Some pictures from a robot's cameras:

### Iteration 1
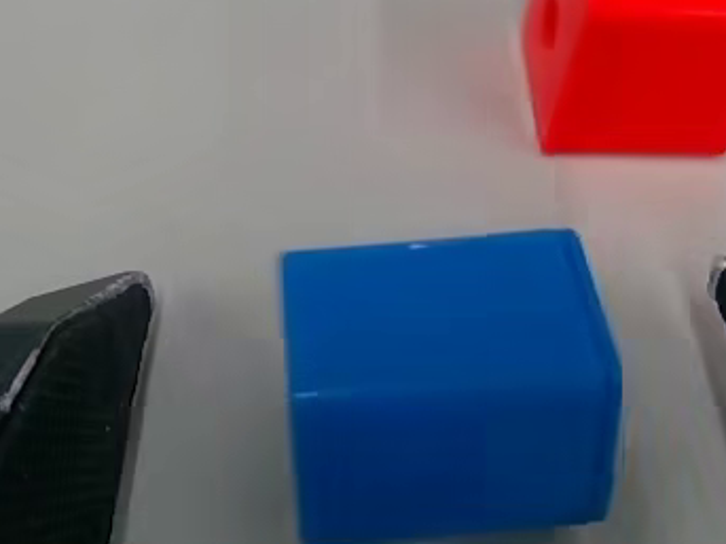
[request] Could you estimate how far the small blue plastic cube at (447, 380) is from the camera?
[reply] About 7.7 cm

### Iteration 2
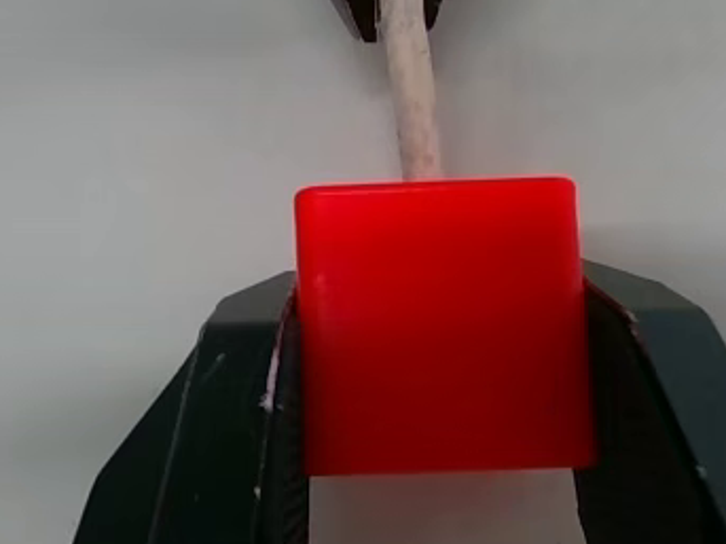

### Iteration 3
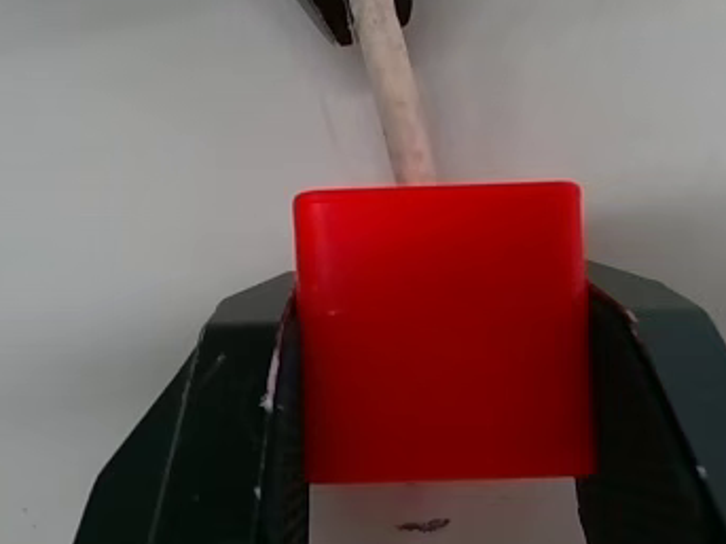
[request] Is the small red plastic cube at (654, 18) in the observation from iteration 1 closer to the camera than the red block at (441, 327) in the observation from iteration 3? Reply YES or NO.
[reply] NO
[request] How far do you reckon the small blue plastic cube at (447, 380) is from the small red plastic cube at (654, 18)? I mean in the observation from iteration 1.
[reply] About 6.1 cm
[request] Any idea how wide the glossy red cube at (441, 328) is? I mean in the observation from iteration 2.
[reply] About 2.8 cm
